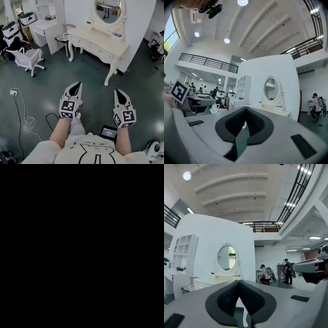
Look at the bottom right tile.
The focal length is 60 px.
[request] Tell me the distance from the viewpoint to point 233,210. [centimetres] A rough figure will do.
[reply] Depth: 499 centimetres.
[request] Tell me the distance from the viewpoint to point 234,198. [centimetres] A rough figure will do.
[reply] Depth: 406 centimetres.
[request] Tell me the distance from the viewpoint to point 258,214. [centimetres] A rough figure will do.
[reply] Depth: 553 centimetres.
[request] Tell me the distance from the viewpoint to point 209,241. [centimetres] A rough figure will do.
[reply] Depth: 143 centimetres.
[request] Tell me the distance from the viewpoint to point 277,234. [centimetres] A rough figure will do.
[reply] Depth: 313 centimetres.
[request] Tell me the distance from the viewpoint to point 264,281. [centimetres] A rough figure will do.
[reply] Depth: 243 centimetres.
